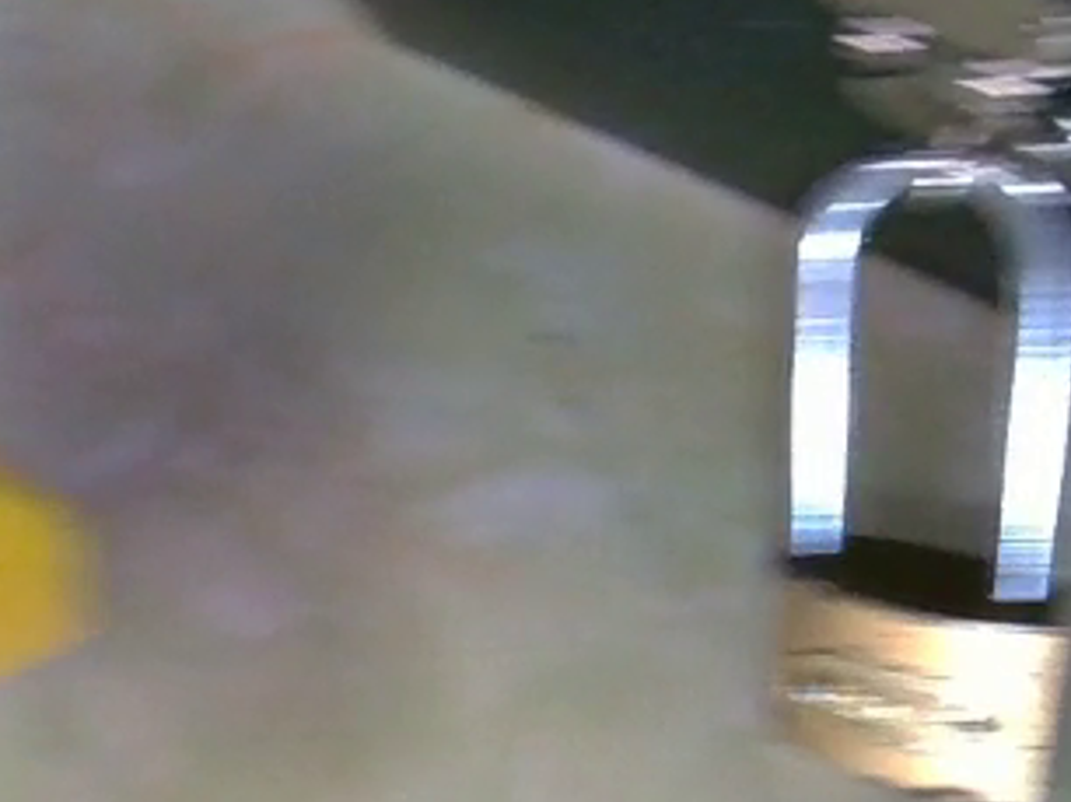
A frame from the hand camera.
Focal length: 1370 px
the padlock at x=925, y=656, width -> 1.1 inches, roughly.
